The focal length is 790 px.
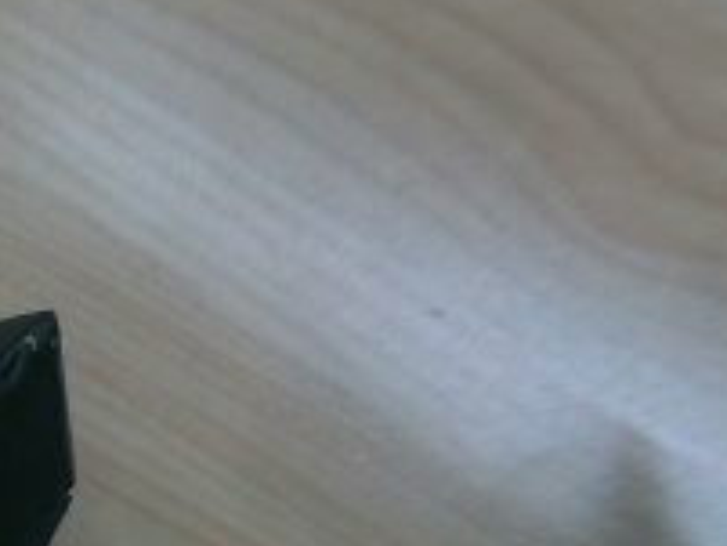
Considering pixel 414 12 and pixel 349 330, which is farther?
pixel 414 12

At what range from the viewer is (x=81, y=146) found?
0.145 m

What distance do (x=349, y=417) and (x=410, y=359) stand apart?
0.014 meters

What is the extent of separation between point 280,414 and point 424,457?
24 mm

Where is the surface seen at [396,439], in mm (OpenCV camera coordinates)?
(5, 27, 125)

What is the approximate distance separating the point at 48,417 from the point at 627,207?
3.95 inches

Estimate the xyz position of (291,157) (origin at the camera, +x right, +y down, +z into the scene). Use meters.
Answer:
(-0.013, -0.021, 0.143)

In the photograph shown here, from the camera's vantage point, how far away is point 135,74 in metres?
0.151

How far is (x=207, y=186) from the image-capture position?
0.142 m

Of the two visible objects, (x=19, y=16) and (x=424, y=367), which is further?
(x=19, y=16)

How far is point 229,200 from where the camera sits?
141 mm

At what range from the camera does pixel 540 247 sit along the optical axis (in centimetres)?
13.6

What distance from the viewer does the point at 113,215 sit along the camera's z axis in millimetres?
140

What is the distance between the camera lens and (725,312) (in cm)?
13.1

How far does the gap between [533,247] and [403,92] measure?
0.038 meters

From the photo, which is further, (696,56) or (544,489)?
(696,56)

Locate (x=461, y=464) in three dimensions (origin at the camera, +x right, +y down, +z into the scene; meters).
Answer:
(0.015, 0.030, 0.123)

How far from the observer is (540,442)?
12.4 cm

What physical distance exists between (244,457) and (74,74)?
0.267 ft

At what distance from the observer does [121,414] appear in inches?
5.01
